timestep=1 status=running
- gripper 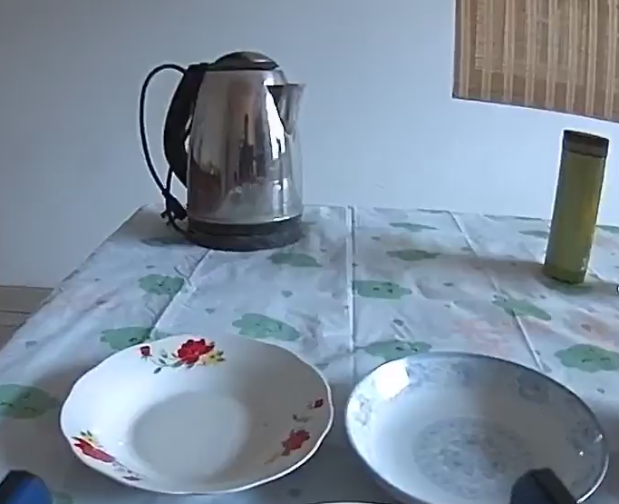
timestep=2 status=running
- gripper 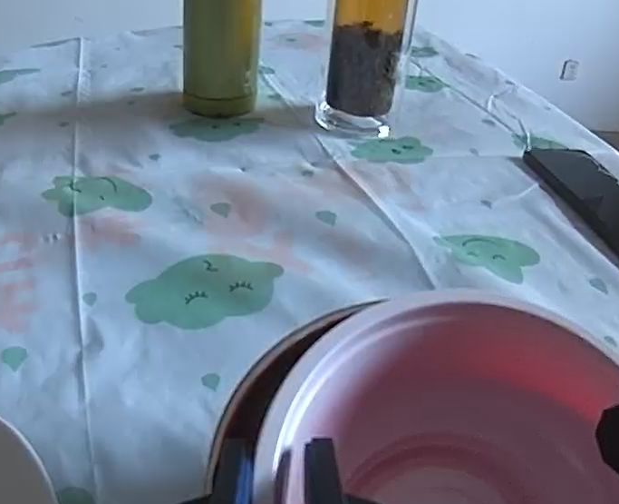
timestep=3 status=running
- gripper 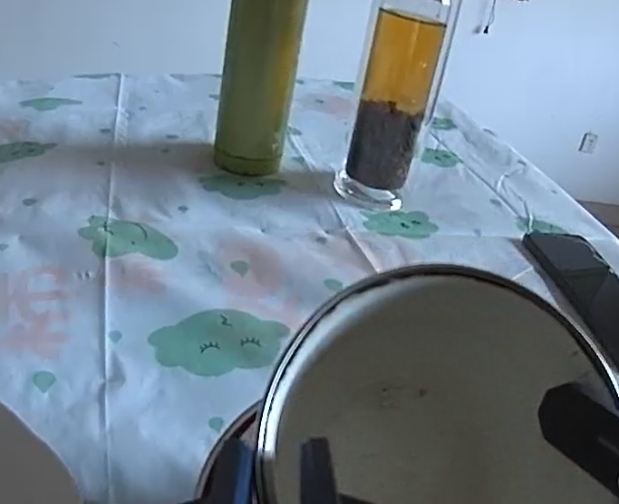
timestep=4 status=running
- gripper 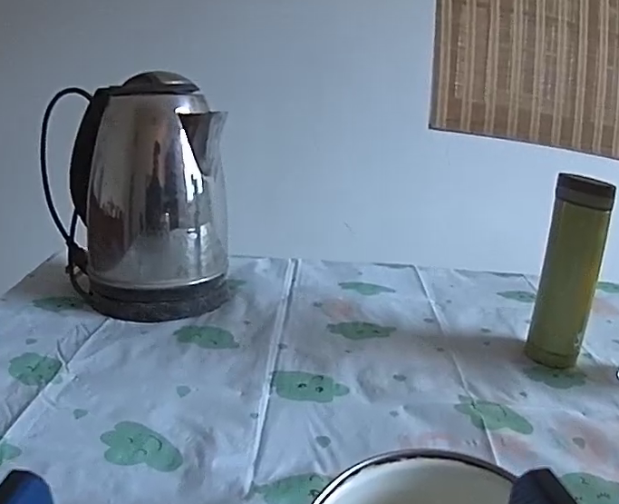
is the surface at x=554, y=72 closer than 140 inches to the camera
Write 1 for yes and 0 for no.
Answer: 1
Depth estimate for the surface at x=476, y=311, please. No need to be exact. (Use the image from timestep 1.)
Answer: About 22 inches
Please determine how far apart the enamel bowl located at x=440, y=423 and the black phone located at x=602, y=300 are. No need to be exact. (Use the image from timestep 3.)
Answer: About 12 inches
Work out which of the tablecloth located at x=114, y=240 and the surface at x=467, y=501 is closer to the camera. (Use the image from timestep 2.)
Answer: The surface at x=467, y=501
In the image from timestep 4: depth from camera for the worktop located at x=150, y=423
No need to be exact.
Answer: About 15 inches
